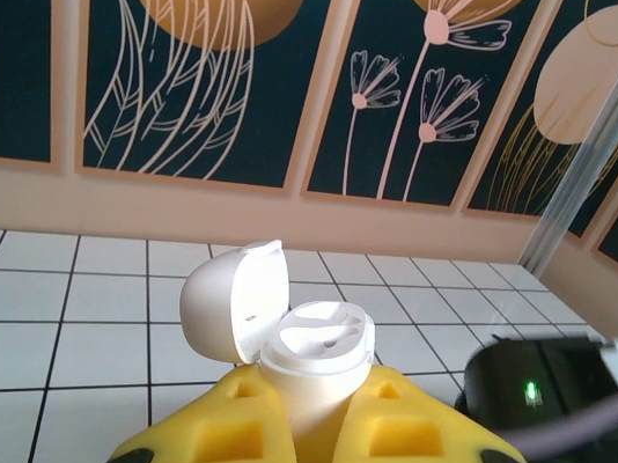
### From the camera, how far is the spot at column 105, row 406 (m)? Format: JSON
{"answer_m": 0.452}

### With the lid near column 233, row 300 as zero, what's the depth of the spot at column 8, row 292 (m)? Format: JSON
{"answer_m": 0.467}

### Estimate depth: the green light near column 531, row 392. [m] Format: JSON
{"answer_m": 0.214}

